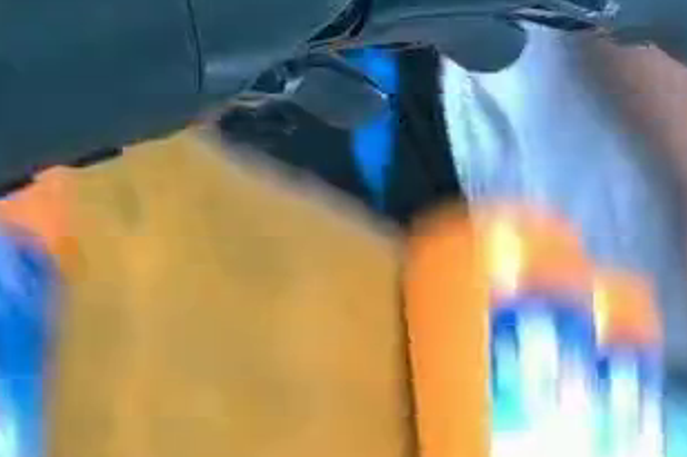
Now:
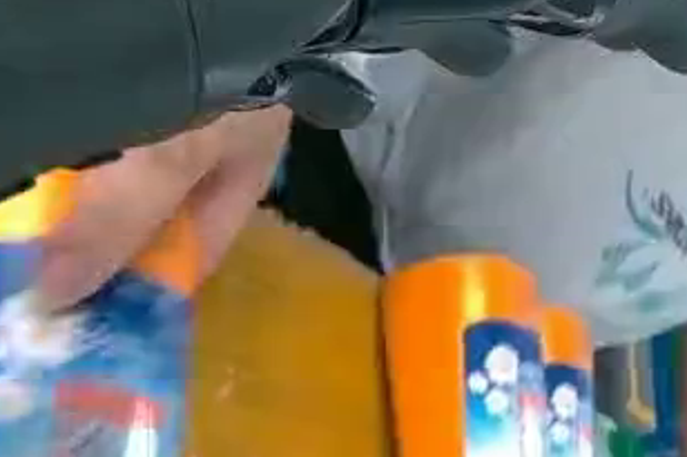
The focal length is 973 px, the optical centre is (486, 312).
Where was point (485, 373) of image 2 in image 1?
[518, 351]
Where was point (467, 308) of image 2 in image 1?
[495, 272]
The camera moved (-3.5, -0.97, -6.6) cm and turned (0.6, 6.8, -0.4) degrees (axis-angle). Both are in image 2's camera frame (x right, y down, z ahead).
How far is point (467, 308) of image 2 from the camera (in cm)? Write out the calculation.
In image 1: (495, 272)
Lens distortion: small
Without the rotation = (495, 272) rotated by (-0.6, -6.8, 0.4) degrees = (379, 282)
Parallax in x = 379 - 467 = -88 px
Pixels from centre = 379 - 486 = -107 px
Depth = (focal length * move right - pixels from centre * move ahead) / parallax = (973 * (-3.5) - (-107) * (-6.6)) / (-88) = (-3405.5 - 706.2) / (-88) = -4111.7 / (-88) = 46.7 cm
